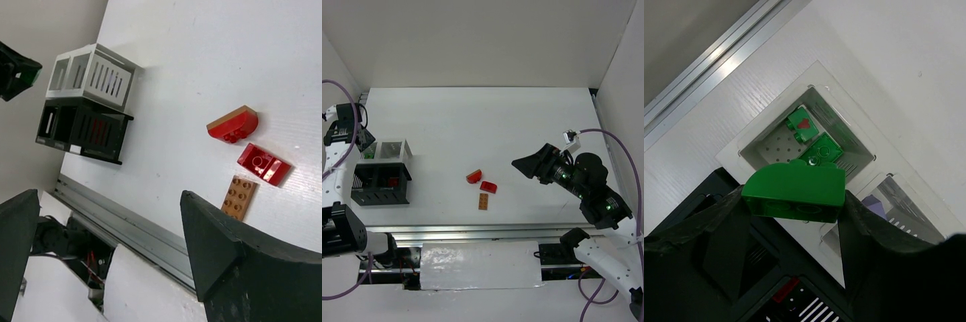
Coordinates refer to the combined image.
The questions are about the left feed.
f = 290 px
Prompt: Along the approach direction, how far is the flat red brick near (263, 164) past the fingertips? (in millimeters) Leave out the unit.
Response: 149

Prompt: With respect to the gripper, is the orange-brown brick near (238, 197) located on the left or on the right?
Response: right

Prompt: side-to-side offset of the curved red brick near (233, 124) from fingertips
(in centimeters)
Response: right: 15.9

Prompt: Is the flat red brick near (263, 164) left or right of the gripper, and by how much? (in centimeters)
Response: right: 18.6

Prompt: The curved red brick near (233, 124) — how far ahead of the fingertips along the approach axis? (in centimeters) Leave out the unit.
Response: 21.1

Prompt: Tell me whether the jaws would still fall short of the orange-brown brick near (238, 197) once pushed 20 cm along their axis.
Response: No.

